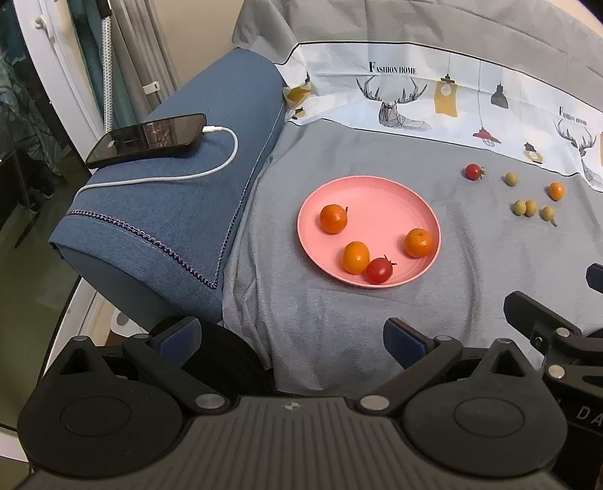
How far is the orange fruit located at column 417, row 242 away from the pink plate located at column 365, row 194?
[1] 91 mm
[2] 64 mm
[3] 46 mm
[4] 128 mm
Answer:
4
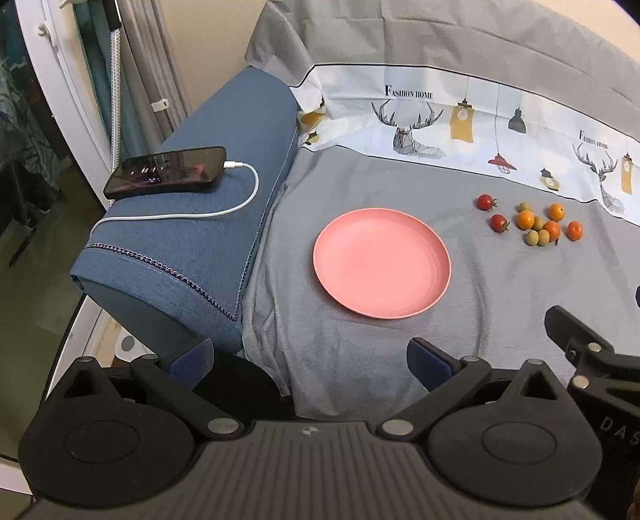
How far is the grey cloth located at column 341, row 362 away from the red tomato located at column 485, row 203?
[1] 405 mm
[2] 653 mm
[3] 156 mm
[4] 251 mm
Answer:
1
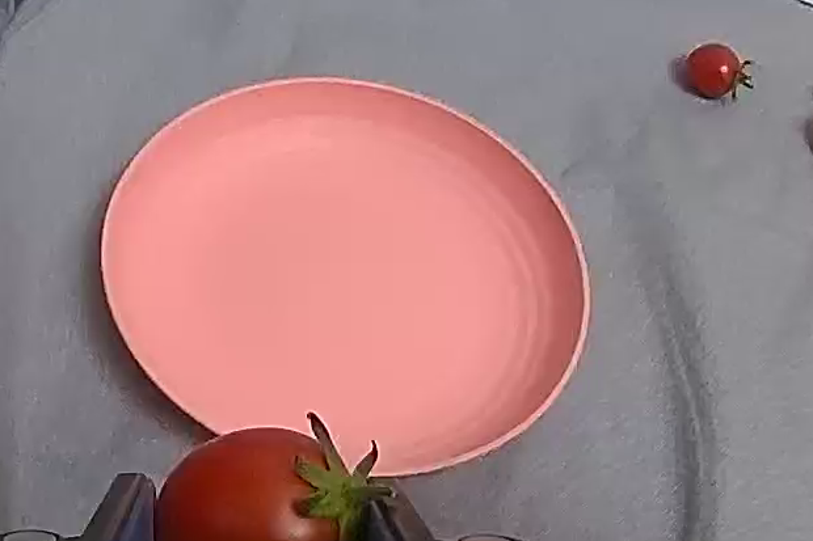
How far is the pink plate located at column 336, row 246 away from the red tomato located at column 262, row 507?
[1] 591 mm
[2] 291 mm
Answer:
2
